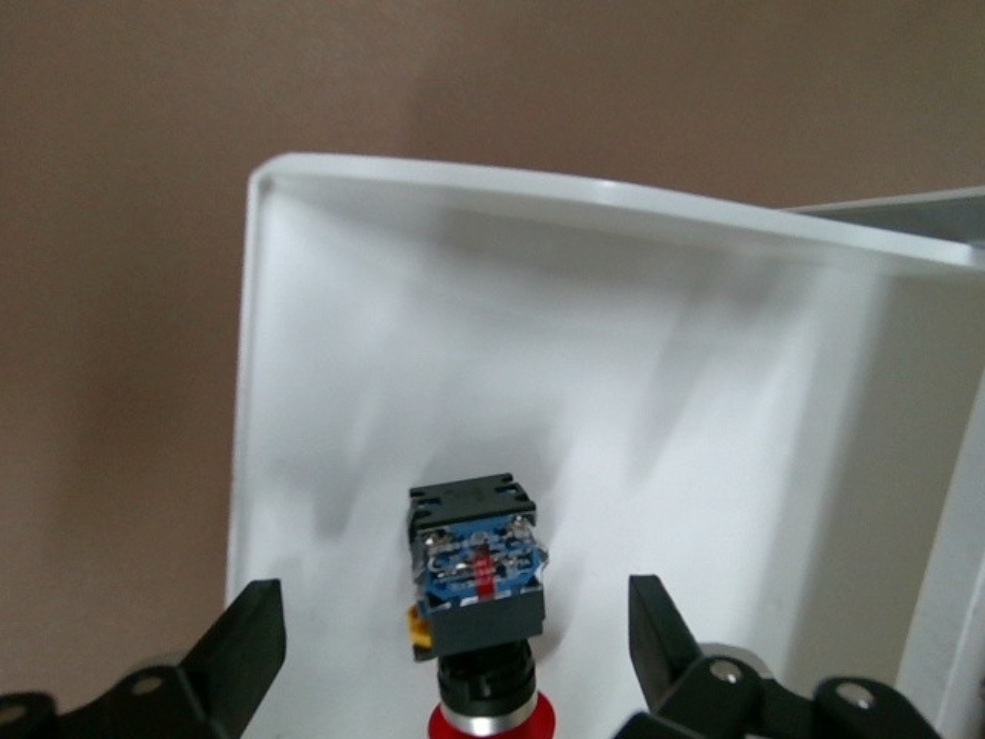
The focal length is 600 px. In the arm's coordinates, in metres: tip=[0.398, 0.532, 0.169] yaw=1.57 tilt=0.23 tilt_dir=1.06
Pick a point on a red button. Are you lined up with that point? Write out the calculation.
Red button: pixel (479, 591)
Where the gripper would land: (456, 588)
Gap right in the picture ≈ 0.006 m
Gap up in the picture ≈ 0.000 m
Picture right, in the arm's axes = (cos(yaw), sin(yaw)) = (cos(1.57), sin(1.57)) = (0.001, 1.000)
Picture up, in the arm's axes = (-sin(yaw), cos(yaw)) = (-1.000, 0.001)
Move = gap right × picture right + gap up × picture up = 0.006 × (0.001, 1.000) + 0.000 × (-1.000, 0.001) = (0.000, 0.006) m
Goal = tip + move = (0.398, 0.532) + (0.000, 0.006) = (0.398, 0.538) m
Distance to move = √(0.000² + 0.006²) = 0.006 m
Lined up (within 0.02 m)? 0.006 < 0.02, so yes
